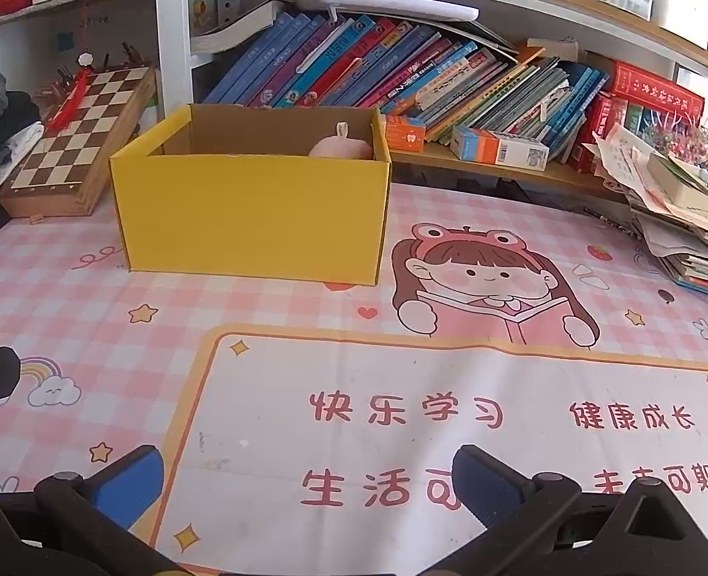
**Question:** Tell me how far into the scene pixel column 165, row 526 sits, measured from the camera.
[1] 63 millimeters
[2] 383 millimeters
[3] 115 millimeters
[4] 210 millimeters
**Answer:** 4

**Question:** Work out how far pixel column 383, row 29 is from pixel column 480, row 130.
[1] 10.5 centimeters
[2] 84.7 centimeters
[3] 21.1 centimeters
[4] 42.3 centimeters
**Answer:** 3

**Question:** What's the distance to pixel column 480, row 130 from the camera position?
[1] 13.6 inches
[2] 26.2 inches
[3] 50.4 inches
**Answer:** 2

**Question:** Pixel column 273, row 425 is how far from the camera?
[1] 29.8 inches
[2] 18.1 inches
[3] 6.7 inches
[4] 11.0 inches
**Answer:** 4

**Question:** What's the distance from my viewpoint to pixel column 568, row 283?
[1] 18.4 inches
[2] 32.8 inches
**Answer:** 1

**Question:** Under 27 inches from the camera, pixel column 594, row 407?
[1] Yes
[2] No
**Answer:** 1

